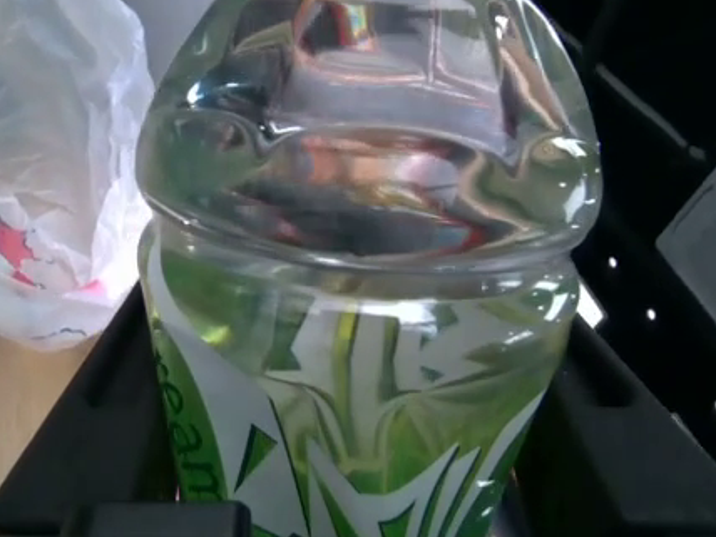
How much distance separates the camera from point (5, 40)?
1) 843 millimetres 2) 588 millimetres 3) 286 millimetres 4) 410 millimetres
4) 410 millimetres
How much distance separates the camera from point (30, 275)?
1) 109 millimetres 2) 207 millimetres 3) 742 millimetres 4) 392 millimetres
4) 392 millimetres
How much distance separates the camera from point (62, 360)?
1) 427 millimetres 2) 870 millimetres
1) 427 millimetres
How much distance separates the camera from point (29, 119)?
1) 231 millimetres 2) 440 millimetres
2) 440 millimetres
How much distance separates the camera from point (668, 121)?
1) 3187 millimetres 2) 6941 millimetres
1) 3187 millimetres
How much distance separates the camera from point (664, 148)?
1) 13503 millimetres 2) 6580 millimetres 3) 27710 millimetres 4) 3206 millimetres
4) 3206 millimetres
